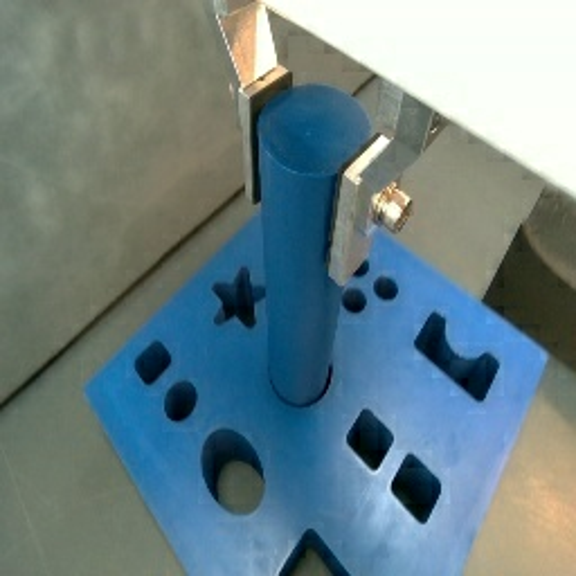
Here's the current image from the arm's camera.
**Question:** Depth reading at the spot at pixel (34,127)?
a) 94.6cm
b) 52.7cm
c) 29.4cm
**Answer:** c) 29.4cm

**Question:** What's the distance from my viewpoint to the spot at pixel (235,426)?
a) 10.7cm
b) 22.1cm
**Answer:** b) 22.1cm

**Question:** Of the spot at pixel (235,491) and the spot at pixel (304,102), which sits deeper in the scene?
a) the spot at pixel (304,102)
b) the spot at pixel (235,491)
**Answer:** b) the spot at pixel (235,491)

